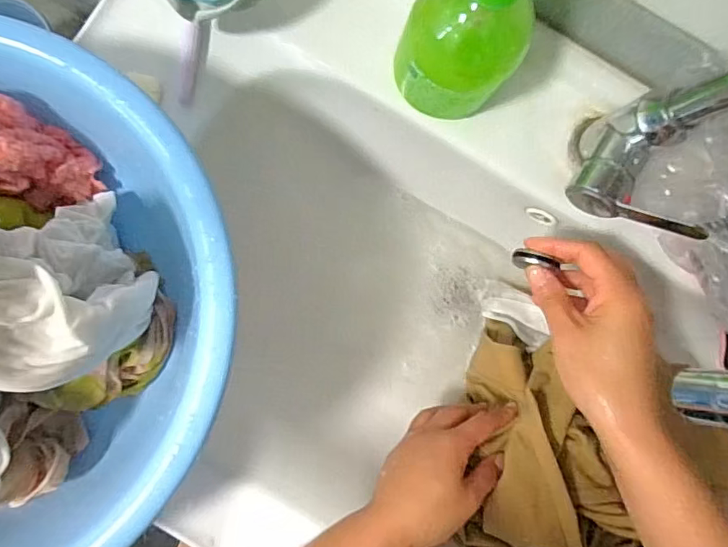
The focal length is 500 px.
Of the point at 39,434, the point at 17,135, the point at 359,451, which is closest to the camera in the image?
the point at 17,135

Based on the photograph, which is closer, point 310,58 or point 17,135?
point 17,135

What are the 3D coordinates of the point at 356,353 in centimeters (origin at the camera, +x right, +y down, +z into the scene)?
(-0.9, 7.8, 49.9)

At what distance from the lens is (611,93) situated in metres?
0.399

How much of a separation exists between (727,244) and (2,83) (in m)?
0.500

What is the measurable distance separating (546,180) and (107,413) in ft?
1.260

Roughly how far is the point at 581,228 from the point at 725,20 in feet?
0.540

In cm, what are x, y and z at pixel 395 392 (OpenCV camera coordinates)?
(3.0, 11.6, 50.1)

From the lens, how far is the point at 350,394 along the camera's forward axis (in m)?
0.486

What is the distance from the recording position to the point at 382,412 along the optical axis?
19.35 inches

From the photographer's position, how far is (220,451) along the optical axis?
1.327 feet

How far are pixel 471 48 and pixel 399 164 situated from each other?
0.177m

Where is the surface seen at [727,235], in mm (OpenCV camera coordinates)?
(253, -28, 361)

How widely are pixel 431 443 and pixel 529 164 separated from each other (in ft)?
0.786

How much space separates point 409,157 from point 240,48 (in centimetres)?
18.9

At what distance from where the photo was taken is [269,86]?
1.321 ft

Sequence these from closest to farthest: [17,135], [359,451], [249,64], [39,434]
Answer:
[17,135] → [39,434] → [249,64] → [359,451]

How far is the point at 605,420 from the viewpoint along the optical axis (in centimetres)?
32.7

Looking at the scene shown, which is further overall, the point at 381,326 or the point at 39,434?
the point at 381,326

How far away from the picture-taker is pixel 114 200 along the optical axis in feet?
1.117

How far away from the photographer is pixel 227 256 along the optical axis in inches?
11.38

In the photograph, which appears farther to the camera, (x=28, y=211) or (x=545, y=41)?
(x=545, y=41)

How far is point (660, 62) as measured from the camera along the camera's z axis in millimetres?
369
